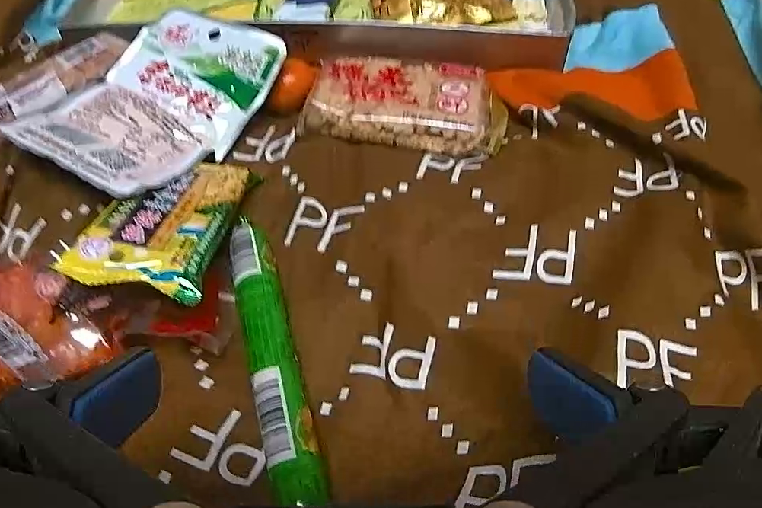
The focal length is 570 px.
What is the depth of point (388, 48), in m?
0.333
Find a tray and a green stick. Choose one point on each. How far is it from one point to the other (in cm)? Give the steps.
Tray: pixel (414, 45), depth ≈ 33.0 cm
Green stick: pixel (273, 361), depth ≈ 19.8 cm
Difference across the image ≈ 16.8 cm
Depth difference = 33.0 − 19.8 = 13.2 cm
Straight-line distance = √(difference across the image² + depth difference²) = √(16.8² + 13.2²) = 21.4 cm
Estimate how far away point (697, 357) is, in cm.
16.9
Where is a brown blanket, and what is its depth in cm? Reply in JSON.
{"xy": [566, 239], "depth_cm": 22.8}
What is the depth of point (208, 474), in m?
0.180
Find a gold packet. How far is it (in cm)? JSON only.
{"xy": [452, 3], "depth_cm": 38.0}
